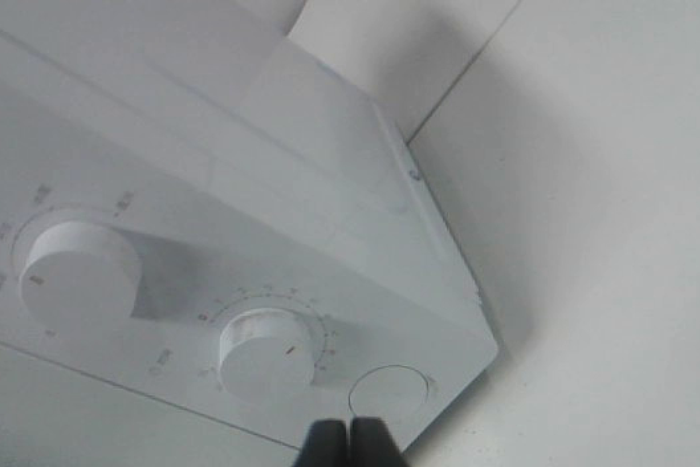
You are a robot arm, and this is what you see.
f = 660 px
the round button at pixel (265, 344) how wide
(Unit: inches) 1.4
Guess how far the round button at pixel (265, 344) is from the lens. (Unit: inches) 9.6
